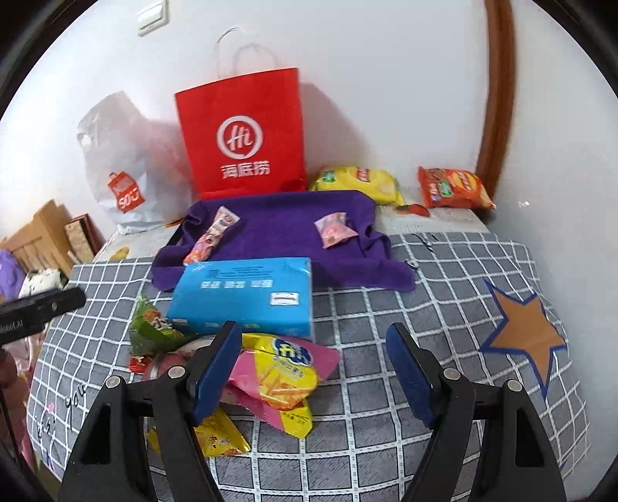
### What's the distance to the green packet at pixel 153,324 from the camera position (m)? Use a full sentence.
The green packet at pixel 153,324 lies at roughly 0.186m from the camera.

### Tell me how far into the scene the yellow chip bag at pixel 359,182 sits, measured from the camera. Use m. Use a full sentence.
Relative to the camera, the yellow chip bag at pixel 359,182 sits at a depth of 0.458m.

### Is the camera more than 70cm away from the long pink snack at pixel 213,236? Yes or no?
no

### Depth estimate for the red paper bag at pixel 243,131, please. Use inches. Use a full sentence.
The z-distance from the camera to the red paper bag at pixel 243,131 is 14.2in.

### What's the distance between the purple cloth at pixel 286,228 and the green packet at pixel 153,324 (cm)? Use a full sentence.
Taking depth into account, the purple cloth at pixel 286,228 and the green packet at pixel 153,324 are 27.2cm apart.

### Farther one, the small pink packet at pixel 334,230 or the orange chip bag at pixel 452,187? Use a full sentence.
Depth comparison of the small pink packet at pixel 334,230 and the orange chip bag at pixel 452,187: the farther is the orange chip bag.

